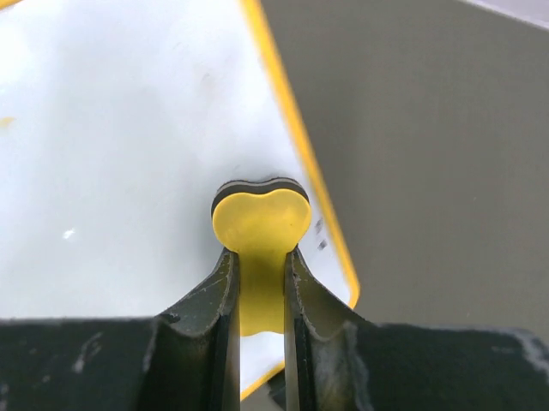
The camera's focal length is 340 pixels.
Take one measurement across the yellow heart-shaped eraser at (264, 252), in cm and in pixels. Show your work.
Actual size ≈ 6.6 cm
Opposite edges: (258, 182), (271, 332)
Size in pixels = √((271 − 258)² + (332 − 182)²) = 151 px
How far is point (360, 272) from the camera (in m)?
0.237
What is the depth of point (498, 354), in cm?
3.6
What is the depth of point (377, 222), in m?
0.244
